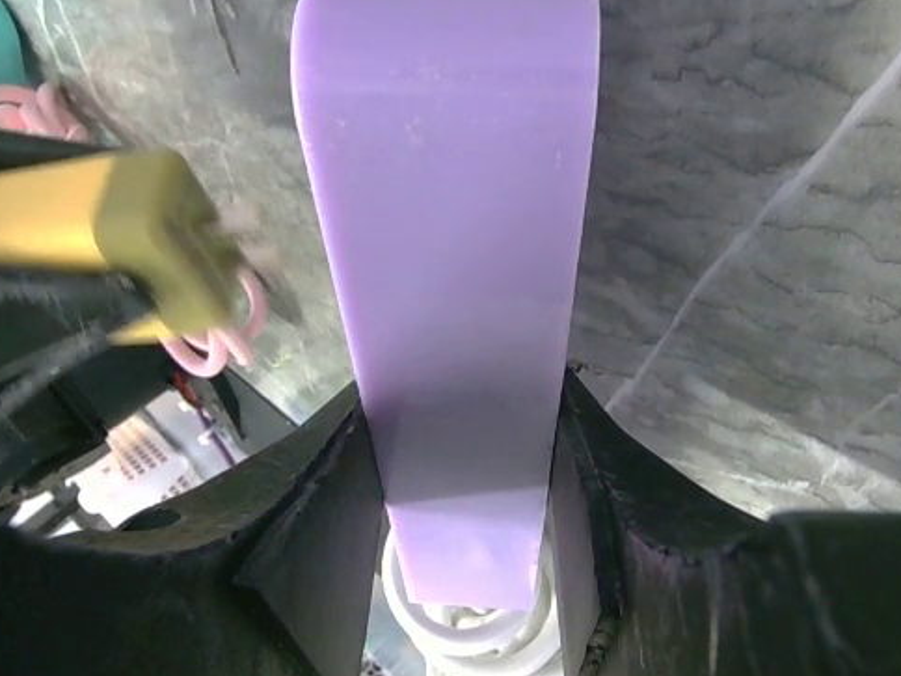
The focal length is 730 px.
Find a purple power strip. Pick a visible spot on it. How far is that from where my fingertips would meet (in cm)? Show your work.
Where the fingertips would meet: pixel (466, 379), depth ≈ 14.9 cm
Purple power strip: pixel (451, 198), depth ≈ 8.1 cm
Forward = object depth - fingertip depth = 8.1 - 14.9 = -6.8 cm
Right of the fingertips ≈ 0.1 cm
Down from the fingertips ≈ -2.8 cm
Distance = √(forward² + right² + down²) = √((-6.8)² + 0.1² + (-2.8)²) = 7.4 cm
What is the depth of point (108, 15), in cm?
25.3
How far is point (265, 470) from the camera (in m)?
0.090
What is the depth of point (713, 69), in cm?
10.4
